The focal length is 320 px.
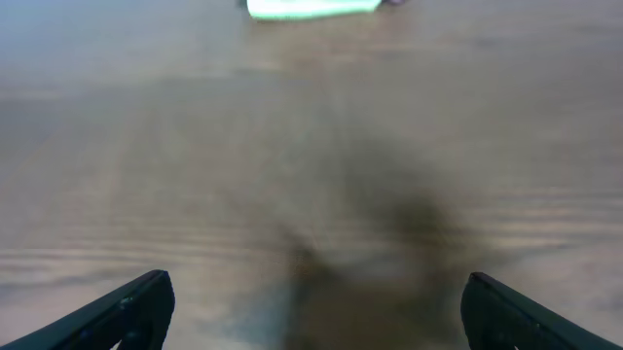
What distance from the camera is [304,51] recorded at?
303mm

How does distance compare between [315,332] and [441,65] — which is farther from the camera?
[441,65]

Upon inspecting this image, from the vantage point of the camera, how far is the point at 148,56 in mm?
332

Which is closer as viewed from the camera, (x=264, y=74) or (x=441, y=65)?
(x=441, y=65)

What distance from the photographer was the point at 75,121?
29.5 centimetres

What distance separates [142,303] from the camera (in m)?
0.080

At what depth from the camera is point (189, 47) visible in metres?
0.333

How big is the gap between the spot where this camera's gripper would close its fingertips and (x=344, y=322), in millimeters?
97

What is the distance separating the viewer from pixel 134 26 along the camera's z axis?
1.205 feet

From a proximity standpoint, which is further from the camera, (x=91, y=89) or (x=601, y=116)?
(x=91, y=89)

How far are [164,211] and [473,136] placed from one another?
23.1cm

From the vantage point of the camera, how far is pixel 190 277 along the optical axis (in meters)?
0.203

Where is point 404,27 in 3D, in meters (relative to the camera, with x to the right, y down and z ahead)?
(0.087, -0.142, 0.301)

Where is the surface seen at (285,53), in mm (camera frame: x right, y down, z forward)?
(-27, -118, 304)

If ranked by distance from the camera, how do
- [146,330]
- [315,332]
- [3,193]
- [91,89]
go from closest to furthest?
[146,330], [315,332], [3,193], [91,89]

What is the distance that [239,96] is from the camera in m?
0.282

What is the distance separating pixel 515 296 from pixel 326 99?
0.706 feet

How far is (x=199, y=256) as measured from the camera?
0.209 metres

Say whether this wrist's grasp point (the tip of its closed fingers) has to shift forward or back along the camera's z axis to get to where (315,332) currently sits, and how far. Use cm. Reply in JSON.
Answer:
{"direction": "forward", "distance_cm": 8.1}

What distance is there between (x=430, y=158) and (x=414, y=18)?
0.538 feet

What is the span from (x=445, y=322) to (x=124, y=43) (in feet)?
1.338

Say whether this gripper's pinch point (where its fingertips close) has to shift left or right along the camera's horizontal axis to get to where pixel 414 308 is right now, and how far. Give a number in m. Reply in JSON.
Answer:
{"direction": "right", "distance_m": 0.057}

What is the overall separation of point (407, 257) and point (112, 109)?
0.291 metres

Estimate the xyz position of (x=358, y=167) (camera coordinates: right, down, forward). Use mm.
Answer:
(32, -6, 228)

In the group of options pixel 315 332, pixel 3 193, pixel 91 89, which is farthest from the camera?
pixel 91 89

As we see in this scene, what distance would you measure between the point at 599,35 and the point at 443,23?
0.124 m

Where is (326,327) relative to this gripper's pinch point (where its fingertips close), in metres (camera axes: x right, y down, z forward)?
(0.008, 0.052, 0.082)
